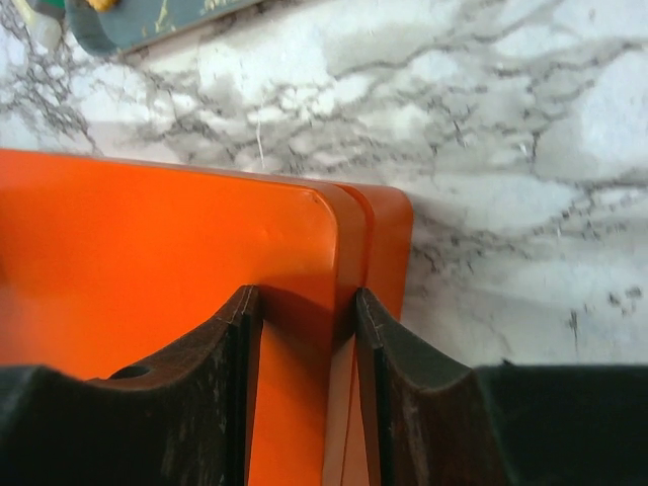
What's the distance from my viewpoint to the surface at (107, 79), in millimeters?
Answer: approximately 290 millimeters
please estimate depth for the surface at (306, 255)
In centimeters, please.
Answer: approximately 12.8 centimeters
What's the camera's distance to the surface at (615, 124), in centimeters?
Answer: approximately 14.7 centimeters
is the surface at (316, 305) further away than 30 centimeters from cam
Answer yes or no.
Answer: no
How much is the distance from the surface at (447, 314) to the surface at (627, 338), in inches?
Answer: approximately 2.7 inches
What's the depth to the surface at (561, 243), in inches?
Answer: approximately 6.3 inches
